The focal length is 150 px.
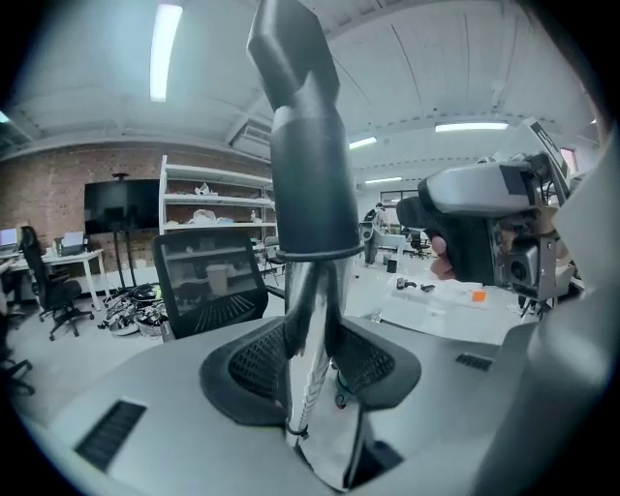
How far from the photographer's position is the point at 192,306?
1.584 ft

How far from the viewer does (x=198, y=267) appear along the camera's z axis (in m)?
0.540

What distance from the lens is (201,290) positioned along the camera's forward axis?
536 mm

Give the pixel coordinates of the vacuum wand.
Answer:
(310, 320)

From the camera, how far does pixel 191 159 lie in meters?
1.996

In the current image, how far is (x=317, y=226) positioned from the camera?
7.4 centimetres

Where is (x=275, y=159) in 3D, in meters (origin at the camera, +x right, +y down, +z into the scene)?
(-0.020, -0.050, 0.077)

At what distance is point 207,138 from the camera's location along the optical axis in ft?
6.962

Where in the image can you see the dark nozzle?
(305, 145)

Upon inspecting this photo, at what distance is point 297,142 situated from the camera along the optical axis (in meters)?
0.069

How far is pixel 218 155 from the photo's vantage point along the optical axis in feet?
7.655
